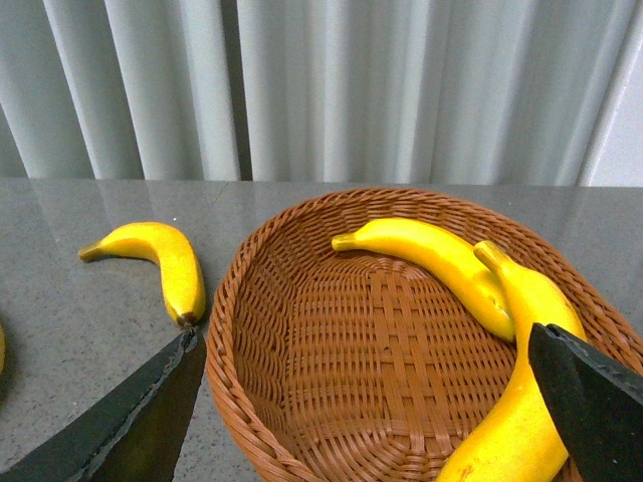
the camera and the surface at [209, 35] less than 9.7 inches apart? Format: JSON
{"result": false}
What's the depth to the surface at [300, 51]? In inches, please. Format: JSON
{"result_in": 22.0}
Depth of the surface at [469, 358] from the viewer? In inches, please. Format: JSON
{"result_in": 11.2}
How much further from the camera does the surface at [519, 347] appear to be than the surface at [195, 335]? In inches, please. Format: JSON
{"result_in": 6.1}
